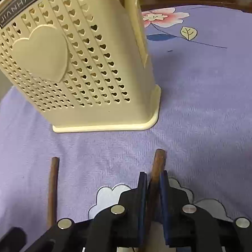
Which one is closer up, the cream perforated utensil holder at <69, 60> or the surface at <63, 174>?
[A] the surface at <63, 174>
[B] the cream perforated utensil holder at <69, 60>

[B] the cream perforated utensil holder at <69, 60>

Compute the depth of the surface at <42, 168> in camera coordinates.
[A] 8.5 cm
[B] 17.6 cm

[B] 17.6 cm

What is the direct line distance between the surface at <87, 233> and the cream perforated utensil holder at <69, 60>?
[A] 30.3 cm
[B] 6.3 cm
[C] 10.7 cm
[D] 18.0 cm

[C] 10.7 cm

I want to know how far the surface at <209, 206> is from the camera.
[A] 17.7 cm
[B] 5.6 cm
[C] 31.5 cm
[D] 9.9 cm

[D] 9.9 cm

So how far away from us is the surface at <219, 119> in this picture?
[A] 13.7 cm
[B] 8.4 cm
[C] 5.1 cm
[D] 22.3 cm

[A] 13.7 cm

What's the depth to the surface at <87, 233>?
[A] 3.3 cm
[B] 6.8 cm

[B] 6.8 cm

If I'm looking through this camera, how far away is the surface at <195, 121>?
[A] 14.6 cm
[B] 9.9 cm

[A] 14.6 cm

